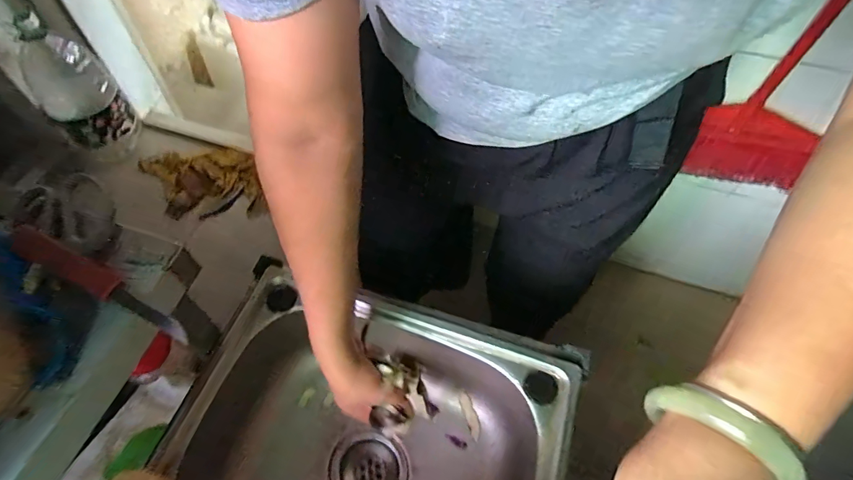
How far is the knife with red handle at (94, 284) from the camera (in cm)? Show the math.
Edges: (9, 236), (181, 325)
Real size ≈ 17.3 cm
Size in the image = √((181 − 9)² + (325 − 236)²) = 194 px
Focal length ≈ 430 px
Distance = focal length × real size / size in the image = 430 × 17.3 / 194 = 38.3 cm
